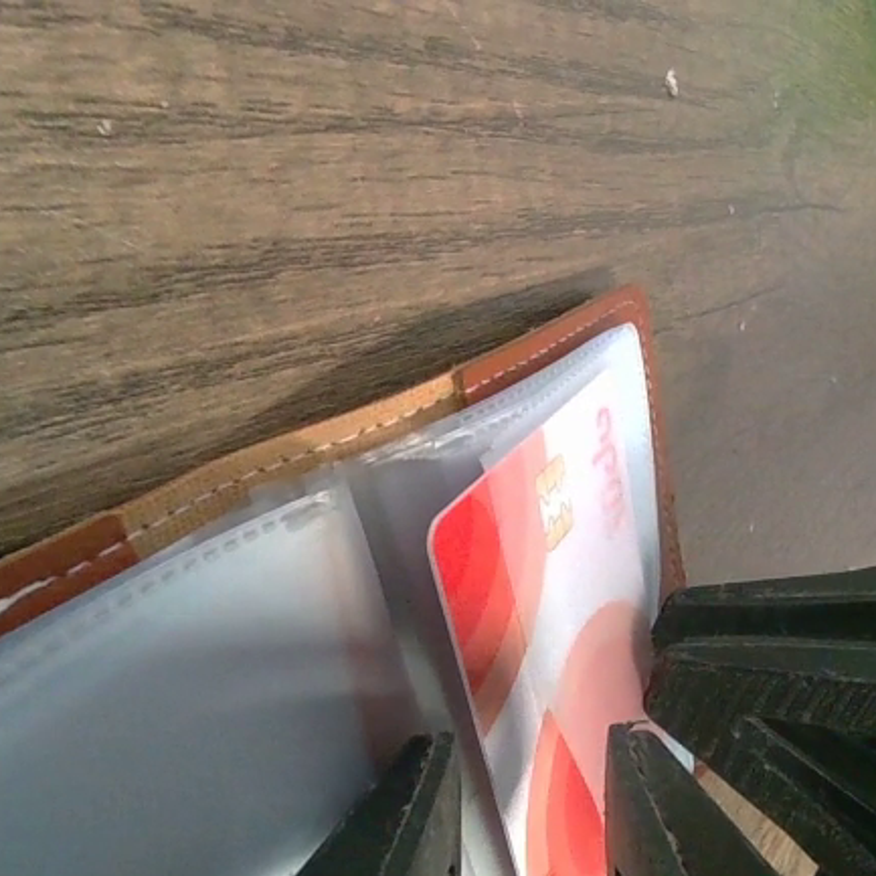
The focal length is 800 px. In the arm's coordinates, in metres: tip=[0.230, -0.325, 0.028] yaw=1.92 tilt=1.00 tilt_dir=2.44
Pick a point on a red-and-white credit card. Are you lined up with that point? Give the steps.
Red-and-white credit card: pixel (535, 555)
Spot straight below the gripper: (488, 769)
Error right in the picture ≈ 0.008 m
Error up in the picture ≈ 0.027 m
Picture right, in the arm's axes = (cos(yaw), sin(yaw)) = (cos(1.92), sin(1.92)) = (-0.342, 0.940)
Picture up, in the arm's axes = (-sin(yaw), cos(yaw)) = (-0.940, -0.342)
Move = error right · picture right + error up · picture up = 0.008 · (-0.342, 0.940) + 0.027 · (-0.940, -0.342) = (-0.028, -0.002) m
Goal = tip + move = (0.230, -0.325) + (-0.028, -0.002) = (0.202, -0.327) m
Length of the move = √((-0.028)² + (-0.002)²) = 0.028 m
Lined up (within 0.02 m)? 0.028 ≥ 0.02, so no
